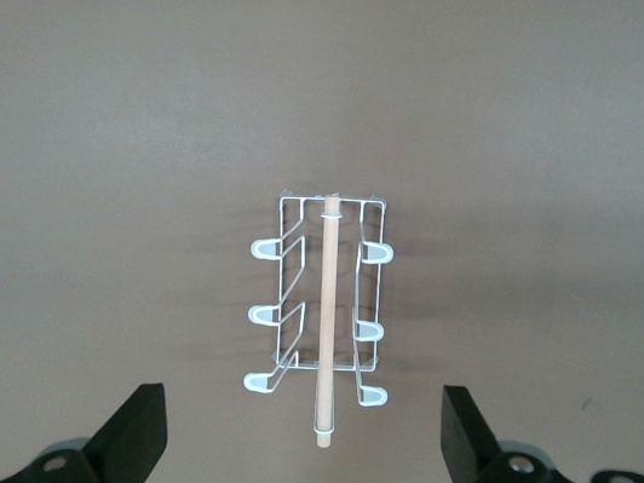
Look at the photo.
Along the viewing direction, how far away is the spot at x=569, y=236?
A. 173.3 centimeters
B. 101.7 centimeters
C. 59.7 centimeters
C
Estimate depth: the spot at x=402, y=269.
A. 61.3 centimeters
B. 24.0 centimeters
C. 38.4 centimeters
A
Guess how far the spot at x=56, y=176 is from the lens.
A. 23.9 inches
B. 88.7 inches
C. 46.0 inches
A
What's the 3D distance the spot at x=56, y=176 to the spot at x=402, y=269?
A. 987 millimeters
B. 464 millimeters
B
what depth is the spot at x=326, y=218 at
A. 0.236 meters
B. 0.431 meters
B
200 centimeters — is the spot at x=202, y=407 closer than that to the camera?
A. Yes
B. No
A
